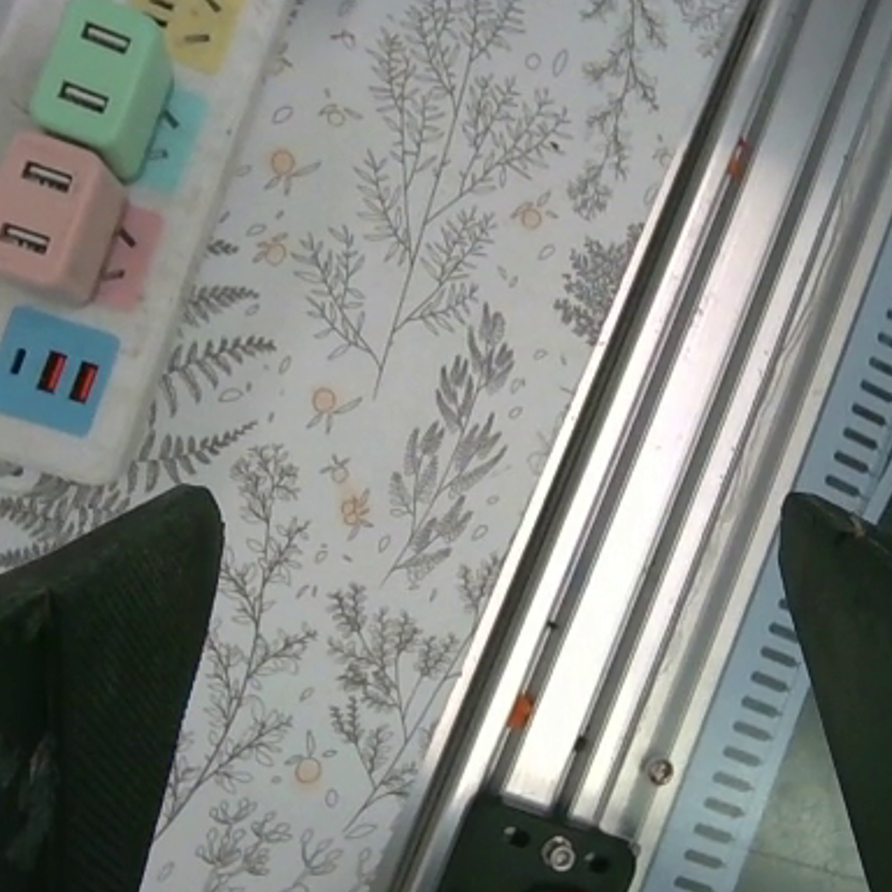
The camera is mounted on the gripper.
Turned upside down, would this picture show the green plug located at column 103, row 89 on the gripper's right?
yes
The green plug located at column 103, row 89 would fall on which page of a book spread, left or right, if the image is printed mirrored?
right
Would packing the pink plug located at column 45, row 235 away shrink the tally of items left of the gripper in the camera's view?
yes
